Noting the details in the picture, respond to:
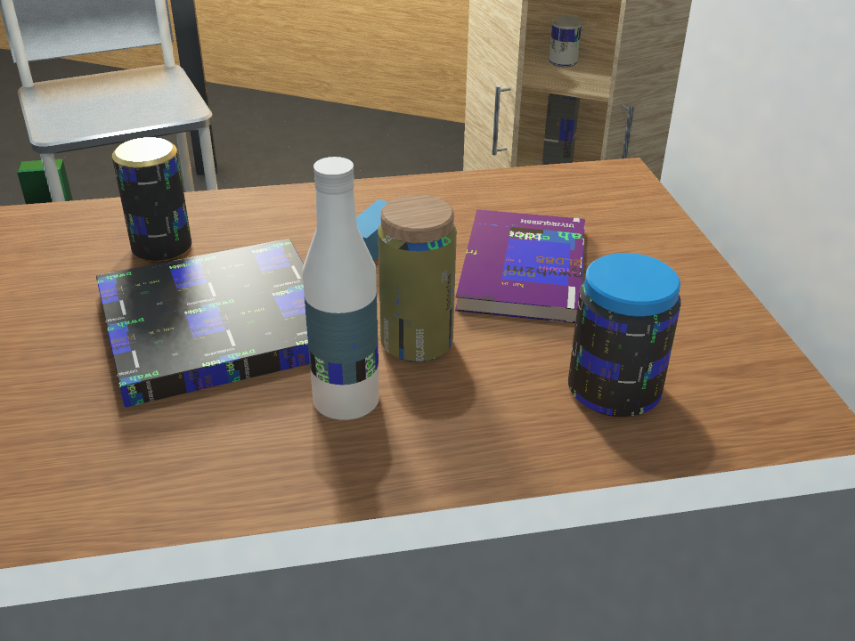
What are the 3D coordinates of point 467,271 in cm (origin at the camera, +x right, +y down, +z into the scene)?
(4.2, -5.2, 97.6)

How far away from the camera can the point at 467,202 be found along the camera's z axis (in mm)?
1134

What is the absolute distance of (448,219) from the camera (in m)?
0.81

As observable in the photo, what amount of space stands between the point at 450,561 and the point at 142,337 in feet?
1.78

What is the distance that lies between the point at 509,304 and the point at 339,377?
228 millimetres

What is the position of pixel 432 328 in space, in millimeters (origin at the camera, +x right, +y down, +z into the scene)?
(5, 8, 852)

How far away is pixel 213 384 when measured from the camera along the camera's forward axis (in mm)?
843

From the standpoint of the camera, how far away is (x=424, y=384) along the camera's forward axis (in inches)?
33.55

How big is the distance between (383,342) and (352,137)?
2.54m

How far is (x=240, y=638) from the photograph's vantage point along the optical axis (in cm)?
40.8

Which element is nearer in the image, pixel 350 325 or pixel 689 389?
pixel 350 325

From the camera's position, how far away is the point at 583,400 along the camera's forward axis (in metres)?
0.82

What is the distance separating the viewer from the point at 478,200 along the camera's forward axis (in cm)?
113.8

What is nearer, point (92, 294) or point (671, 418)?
point (671, 418)

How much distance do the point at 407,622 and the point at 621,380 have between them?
1.352ft

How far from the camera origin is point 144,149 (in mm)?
968

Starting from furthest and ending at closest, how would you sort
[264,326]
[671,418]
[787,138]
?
[787,138], [264,326], [671,418]
